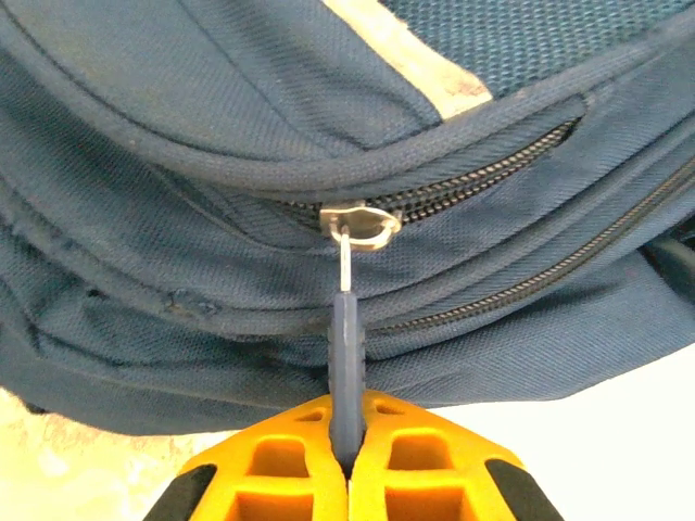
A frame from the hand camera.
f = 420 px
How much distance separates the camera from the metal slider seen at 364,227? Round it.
Roughly 8 cm from the viewpoint.
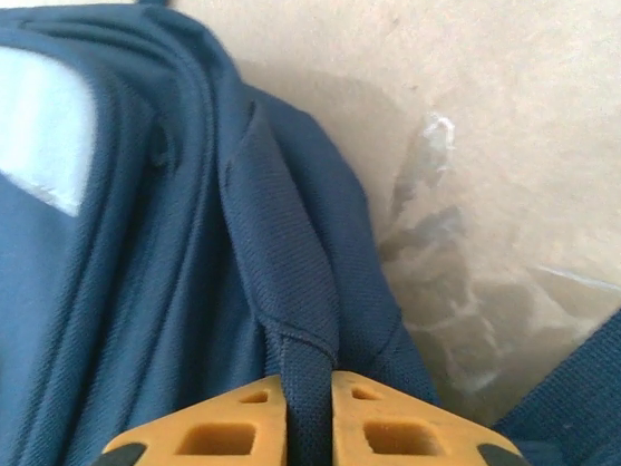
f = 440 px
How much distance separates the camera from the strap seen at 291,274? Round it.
Roughly 9 cm from the viewpoint.
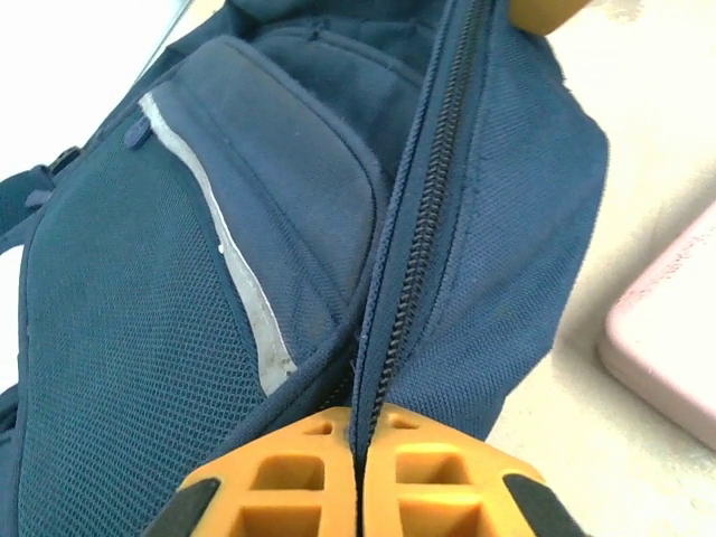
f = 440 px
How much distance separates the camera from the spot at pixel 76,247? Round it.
Roughly 21 cm from the viewpoint.
